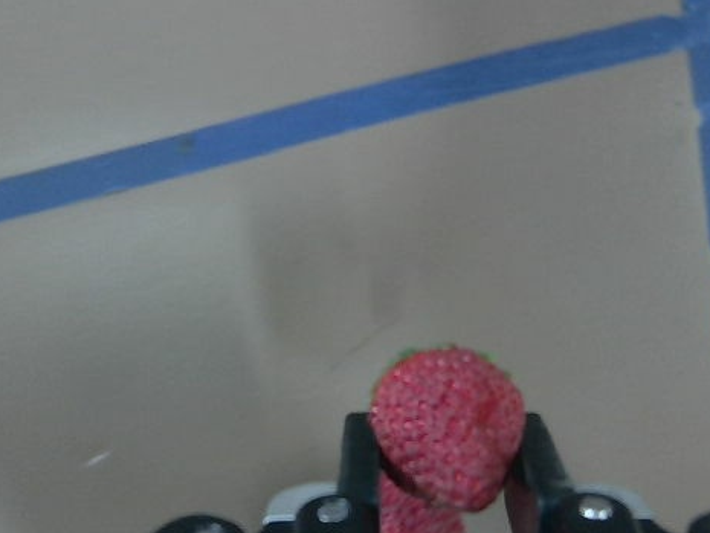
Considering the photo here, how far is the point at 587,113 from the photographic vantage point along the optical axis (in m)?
0.187

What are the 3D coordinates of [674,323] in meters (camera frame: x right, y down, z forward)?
(0.093, 0.016, 0.203)

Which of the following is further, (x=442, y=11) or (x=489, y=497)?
(x=442, y=11)

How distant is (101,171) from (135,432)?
0.230 feet

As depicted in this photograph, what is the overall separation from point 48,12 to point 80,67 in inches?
0.54

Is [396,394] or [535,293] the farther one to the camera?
[535,293]

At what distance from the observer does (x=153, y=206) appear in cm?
18.3

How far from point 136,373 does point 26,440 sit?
1.36 inches

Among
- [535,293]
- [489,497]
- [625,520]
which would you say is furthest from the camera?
[535,293]

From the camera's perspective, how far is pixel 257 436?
0.199m

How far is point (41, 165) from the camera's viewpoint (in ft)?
0.586

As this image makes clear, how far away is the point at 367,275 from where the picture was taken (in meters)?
0.192

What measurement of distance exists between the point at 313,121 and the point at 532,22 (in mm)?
61

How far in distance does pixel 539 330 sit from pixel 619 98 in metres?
0.066

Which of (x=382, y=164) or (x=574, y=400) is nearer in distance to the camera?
(x=382, y=164)

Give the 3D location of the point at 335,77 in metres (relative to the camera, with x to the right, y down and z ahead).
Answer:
(-0.005, -0.047, 0.180)

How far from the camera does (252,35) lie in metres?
0.176

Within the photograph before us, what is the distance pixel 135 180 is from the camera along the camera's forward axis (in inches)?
7.14

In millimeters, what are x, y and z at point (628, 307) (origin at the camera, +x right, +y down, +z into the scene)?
(78, 12, 201)

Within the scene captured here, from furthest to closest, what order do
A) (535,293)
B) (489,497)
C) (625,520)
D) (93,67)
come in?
(535,293) → (93,67) → (489,497) → (625,520)

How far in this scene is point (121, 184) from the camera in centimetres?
18.1

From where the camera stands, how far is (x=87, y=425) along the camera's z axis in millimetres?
194
